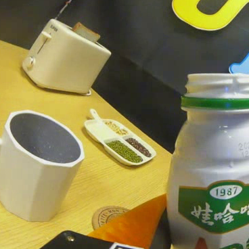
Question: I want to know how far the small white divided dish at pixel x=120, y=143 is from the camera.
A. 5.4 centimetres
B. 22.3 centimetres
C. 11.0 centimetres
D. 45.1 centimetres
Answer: D. 45.1 centimetres

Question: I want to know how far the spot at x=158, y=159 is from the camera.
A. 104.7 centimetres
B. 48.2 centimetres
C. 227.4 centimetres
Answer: B. 48.2 centimetres

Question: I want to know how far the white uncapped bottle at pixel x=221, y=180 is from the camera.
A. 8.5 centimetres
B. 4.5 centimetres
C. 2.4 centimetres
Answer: A. 8.5 centimetres

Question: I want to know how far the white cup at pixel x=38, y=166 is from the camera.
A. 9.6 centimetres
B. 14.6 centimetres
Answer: B. 14.6 centimetres

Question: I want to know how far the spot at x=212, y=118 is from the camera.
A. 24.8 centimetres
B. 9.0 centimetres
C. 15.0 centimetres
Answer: B. 9.0 centimetres

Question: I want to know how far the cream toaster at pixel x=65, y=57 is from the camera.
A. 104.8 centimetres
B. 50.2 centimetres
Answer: B. 50.2 centimetres

